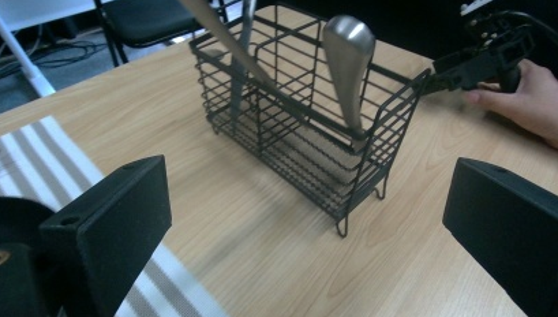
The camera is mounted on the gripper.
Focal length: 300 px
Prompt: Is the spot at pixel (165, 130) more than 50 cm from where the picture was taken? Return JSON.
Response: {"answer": false}

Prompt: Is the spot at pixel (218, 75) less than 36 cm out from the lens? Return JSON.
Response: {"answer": false}

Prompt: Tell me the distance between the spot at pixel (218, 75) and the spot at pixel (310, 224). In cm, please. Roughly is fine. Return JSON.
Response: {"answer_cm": 29}

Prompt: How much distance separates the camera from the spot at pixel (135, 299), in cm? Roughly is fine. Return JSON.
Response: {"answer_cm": 24}

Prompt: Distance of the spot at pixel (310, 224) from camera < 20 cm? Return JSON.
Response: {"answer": false}

